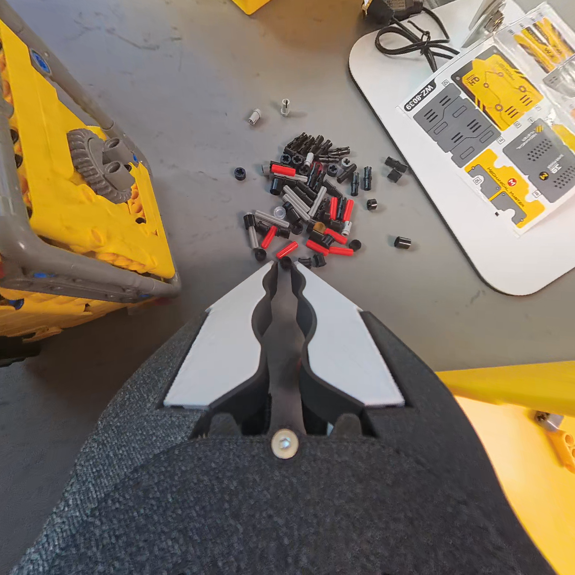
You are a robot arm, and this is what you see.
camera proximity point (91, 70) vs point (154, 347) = point (154, 347)
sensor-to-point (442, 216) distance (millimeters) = 173
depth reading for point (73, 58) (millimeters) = 169
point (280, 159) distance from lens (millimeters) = 166
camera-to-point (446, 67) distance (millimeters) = 175
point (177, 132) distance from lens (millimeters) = 167
